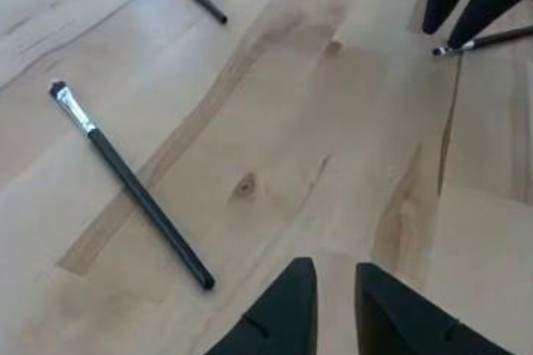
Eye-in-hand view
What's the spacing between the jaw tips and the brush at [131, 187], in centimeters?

Estimated at 12.4 cm.

